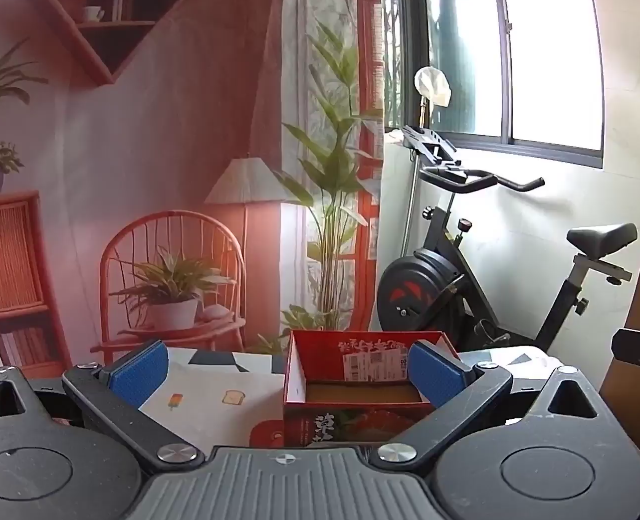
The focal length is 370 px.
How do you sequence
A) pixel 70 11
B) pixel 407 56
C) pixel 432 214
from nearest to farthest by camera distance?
pixel 70 11 → pixel 432 214 → pixel 407 56

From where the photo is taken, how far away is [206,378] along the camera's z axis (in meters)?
0.746

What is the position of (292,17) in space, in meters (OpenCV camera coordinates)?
(-0.065, -0.706, 0.916)

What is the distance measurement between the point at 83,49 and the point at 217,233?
616mm

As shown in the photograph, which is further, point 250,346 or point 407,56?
point 407,56

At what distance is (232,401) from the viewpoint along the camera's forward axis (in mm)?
680

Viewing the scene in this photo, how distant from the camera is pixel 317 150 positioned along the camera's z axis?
1.081 meters

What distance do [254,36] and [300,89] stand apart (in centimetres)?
20.7

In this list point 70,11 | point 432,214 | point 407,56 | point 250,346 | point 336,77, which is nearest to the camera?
point 70,11

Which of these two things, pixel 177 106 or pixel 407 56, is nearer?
pixel 177 106

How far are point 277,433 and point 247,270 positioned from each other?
1.831 ft

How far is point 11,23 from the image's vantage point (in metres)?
0.513

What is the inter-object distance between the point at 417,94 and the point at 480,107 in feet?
1.135

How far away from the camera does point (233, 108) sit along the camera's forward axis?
90.6 cm

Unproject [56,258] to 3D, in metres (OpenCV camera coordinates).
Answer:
(-0.645, -0.003, 0.750)

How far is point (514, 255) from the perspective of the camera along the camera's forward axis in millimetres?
1402

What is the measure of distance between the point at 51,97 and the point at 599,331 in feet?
6.079

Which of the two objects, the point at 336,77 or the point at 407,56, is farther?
the point at 407,56

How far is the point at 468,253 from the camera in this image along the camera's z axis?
1613 mm

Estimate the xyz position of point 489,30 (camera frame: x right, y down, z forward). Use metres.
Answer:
(0.849, -1.099, 1.419)

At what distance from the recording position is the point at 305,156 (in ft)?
3.491

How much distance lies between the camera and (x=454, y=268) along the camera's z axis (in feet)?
4.446

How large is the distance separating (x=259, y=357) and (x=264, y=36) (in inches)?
33.61
